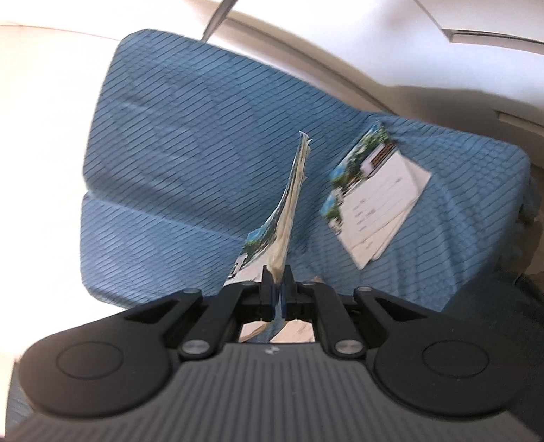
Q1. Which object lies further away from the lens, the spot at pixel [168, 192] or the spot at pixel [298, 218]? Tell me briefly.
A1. I'd go with the spot at pixel [298, 218].

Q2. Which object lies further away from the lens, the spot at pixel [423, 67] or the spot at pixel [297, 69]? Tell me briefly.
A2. I'd go with the spot at pixel [297, 69].

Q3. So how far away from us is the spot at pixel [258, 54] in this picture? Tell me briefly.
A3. Around 21.1 in.

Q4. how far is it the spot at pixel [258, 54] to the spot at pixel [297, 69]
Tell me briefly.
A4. Around 4.2 in, point to point.

